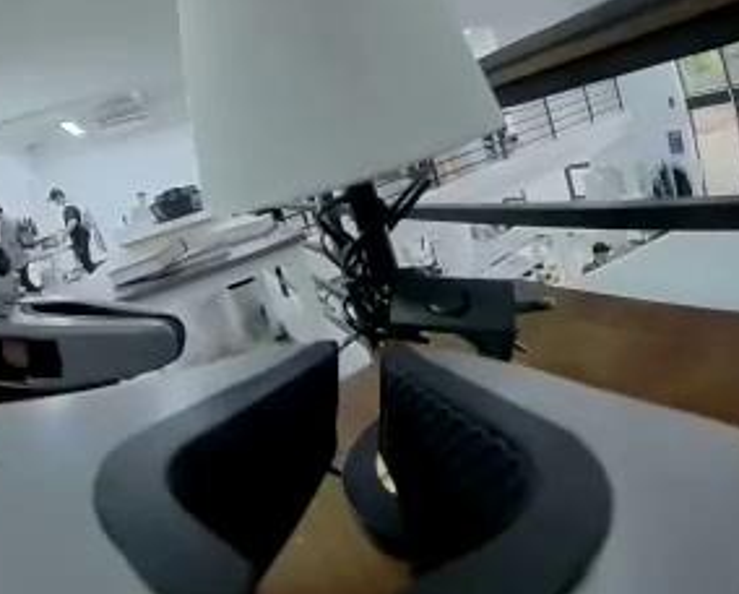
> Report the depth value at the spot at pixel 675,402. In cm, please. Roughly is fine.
I'd estimate 23 cm.
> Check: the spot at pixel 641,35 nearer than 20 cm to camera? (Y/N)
N
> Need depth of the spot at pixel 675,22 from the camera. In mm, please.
Approximately 220 mm.
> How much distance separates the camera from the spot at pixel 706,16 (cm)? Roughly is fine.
Approximately 20 cm.
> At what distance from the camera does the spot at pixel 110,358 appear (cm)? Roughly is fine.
Its depth is about 19 cm.
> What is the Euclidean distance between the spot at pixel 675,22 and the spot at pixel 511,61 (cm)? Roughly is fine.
approx 19 cm
